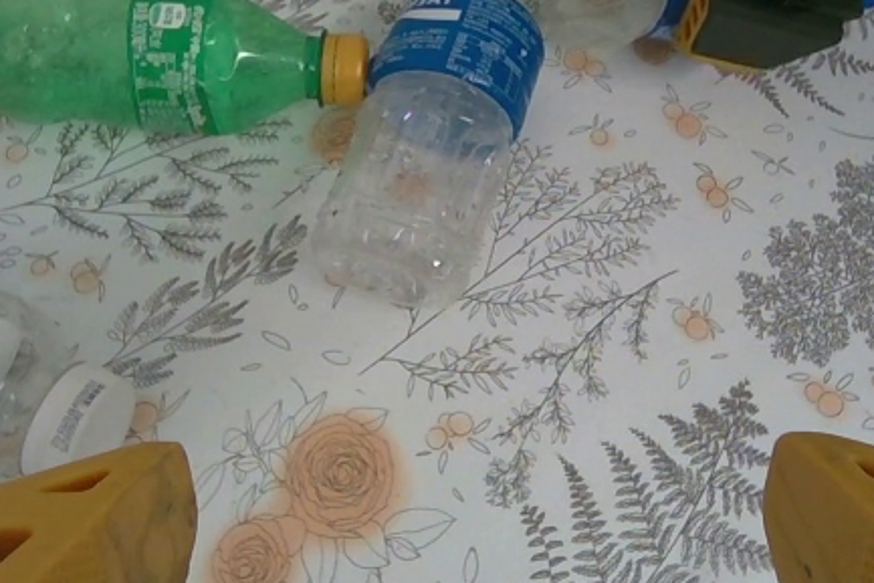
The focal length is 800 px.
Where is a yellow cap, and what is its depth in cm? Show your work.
Pixel: (344, 61)
Opposite edges: (345, 35), (345, 105)
Apparent size = 105 - 35 = 70 px
Real size ≈ 2.9 cm
Depth = focal length * real size / apparent size = 800 * 2.9 / 70 = 33.1 cm
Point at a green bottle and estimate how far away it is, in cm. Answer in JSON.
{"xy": [130, 55], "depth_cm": 29.7}
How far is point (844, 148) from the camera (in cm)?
37.0
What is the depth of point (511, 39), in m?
0.311
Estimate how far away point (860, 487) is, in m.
0.075
